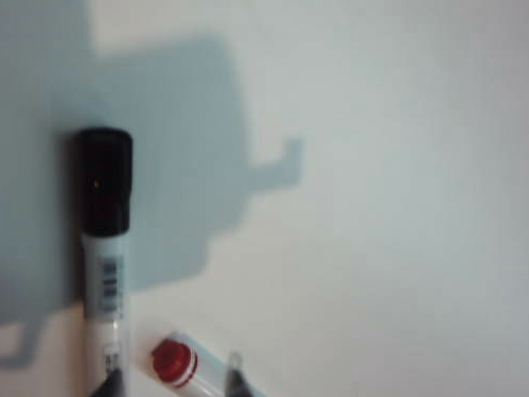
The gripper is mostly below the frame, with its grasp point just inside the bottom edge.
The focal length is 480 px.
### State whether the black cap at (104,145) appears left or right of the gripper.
left

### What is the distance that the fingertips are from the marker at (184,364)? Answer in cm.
8.6 cm

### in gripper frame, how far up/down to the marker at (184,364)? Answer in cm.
down 6.1 cm

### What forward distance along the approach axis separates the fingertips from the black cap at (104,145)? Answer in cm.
6.1 cm

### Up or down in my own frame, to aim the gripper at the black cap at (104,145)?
up

